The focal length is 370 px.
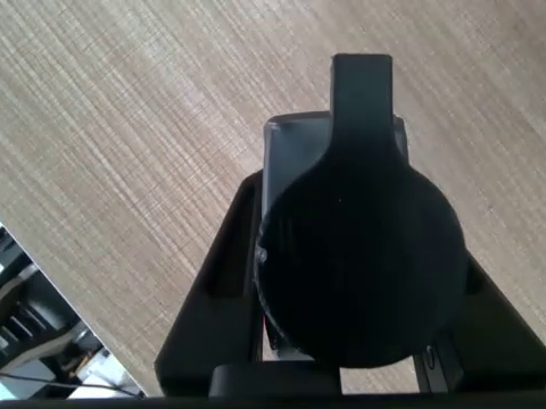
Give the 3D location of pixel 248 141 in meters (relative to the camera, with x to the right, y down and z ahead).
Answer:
(-0.012, -0.033, 0.196)

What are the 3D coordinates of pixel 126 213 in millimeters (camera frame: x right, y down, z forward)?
(-77, 4, 200)

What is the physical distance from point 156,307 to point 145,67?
12.7cm

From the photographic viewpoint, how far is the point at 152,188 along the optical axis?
0.199 metres

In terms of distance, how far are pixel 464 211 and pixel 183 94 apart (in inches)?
6.31

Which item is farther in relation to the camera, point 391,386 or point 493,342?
point 391,386

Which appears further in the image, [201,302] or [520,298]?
[520,298]

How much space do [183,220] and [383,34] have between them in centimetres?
14.4

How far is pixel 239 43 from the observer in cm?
19.6

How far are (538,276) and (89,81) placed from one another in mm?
260

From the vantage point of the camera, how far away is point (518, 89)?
18.9 centimetres

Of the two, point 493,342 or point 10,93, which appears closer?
point 493,342

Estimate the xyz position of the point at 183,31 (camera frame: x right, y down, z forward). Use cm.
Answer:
(-4.7, -9.2, 19.8)

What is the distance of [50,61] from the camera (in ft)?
0.663

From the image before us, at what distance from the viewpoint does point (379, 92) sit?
0.067 meters

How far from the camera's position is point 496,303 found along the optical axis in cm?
7.8

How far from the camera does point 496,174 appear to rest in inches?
7.45

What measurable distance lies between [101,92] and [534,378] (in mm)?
214

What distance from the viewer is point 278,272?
0.210 ft

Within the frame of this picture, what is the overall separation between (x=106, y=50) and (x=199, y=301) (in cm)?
17.3

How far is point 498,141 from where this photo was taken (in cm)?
18.9
